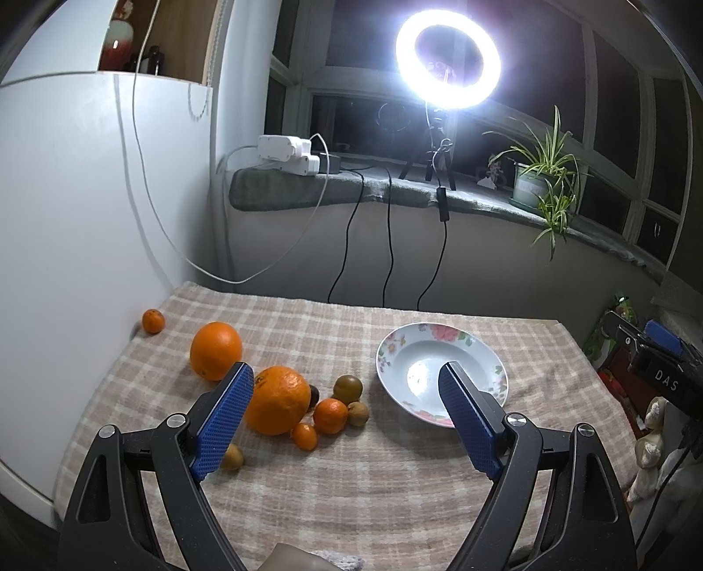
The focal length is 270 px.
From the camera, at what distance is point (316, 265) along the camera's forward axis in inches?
23.02

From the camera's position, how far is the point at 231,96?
46.0cm

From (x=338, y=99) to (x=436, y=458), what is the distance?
1355 millimetres

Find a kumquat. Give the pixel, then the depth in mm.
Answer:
[304,436], 233 mm

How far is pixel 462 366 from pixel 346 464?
0.213 metres

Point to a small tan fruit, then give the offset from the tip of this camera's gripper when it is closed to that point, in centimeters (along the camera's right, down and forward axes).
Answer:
(358, 414), offset (1.3, 9.3, 13.2)

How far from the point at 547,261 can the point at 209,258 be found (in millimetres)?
818

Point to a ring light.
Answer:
(447, 66)

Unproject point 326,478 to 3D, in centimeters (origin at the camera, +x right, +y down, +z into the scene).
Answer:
(-1.9, 17.6, 21.1)

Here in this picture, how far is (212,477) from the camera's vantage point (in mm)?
190

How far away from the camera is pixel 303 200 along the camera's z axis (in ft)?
1.681

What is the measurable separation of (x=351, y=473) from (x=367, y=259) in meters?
0.428

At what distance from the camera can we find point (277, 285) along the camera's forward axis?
2.025 feet

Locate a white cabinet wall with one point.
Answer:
(88, 220)

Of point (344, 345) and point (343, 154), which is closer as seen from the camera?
point (344, 345)

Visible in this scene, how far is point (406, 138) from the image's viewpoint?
1.120 meters

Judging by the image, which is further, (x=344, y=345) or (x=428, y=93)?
(x=428, y=93)

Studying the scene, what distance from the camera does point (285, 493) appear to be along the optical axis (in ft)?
0.629

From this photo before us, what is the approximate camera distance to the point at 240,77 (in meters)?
0.464

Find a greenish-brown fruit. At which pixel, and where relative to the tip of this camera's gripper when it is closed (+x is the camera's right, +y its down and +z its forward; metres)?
[348, 388], offset (0.003, 0.073, 0.159)

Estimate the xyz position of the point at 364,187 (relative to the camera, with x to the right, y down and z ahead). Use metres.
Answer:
(0.035, -0.202, 0.495)

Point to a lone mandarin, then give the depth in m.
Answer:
[153,321], 0.332 m
